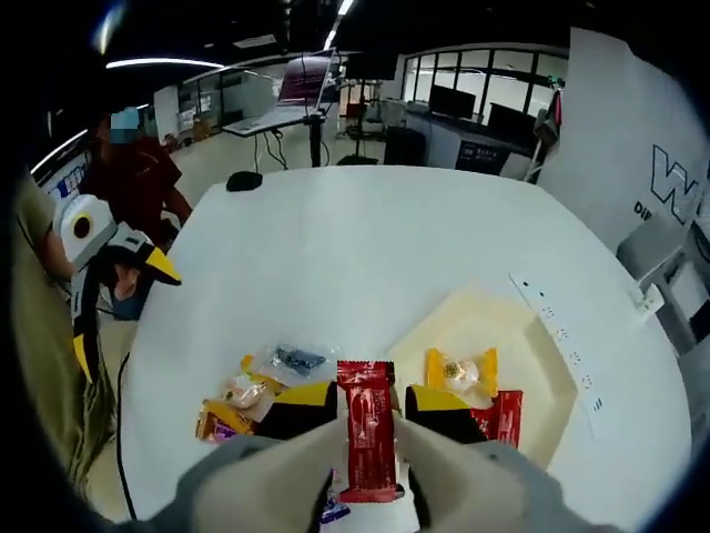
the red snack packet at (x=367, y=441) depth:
10 cm
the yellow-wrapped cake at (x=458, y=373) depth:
19 cm
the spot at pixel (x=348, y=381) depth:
13 cm
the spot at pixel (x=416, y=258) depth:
33 cm
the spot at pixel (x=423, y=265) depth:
32 cm
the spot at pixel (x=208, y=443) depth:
13 cm
